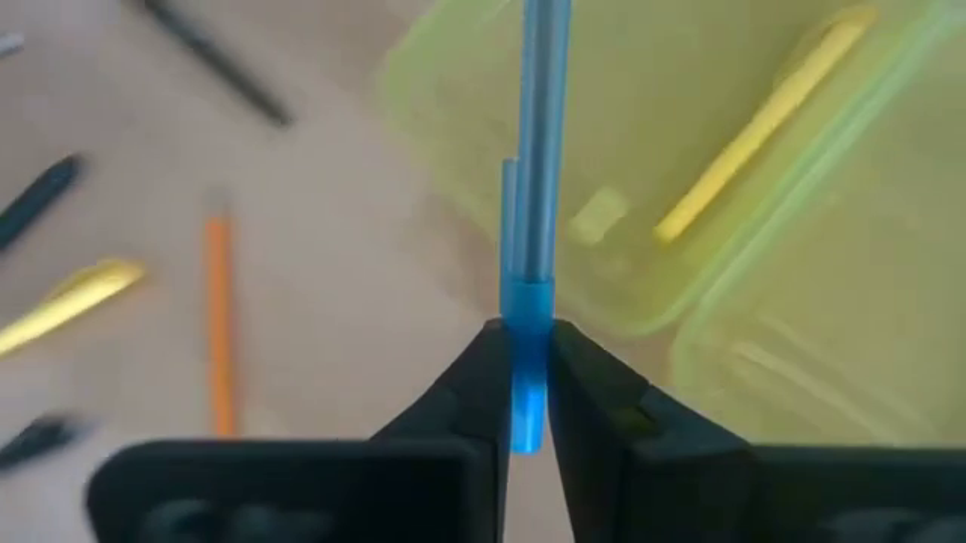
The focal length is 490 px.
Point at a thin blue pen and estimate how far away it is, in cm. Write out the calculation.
Position in the image: (532, 180)
Edges: (504, 224), (555, 227)
Size in pixels = sqrt((555 - 504)**2 + (227 - 224)**2) = 51 px
True size ~ 1.0 cm
Depth = focal length * true size / size in pixels = 490 * 1.0 / 51 = 9.6 cm
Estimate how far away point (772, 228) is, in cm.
20.3
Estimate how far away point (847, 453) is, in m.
0.036
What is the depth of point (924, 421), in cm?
18.7
